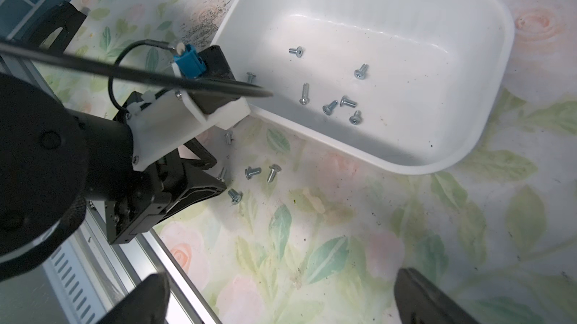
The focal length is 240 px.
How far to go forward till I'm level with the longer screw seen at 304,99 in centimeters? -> 20.5
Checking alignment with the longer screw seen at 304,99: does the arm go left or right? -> right
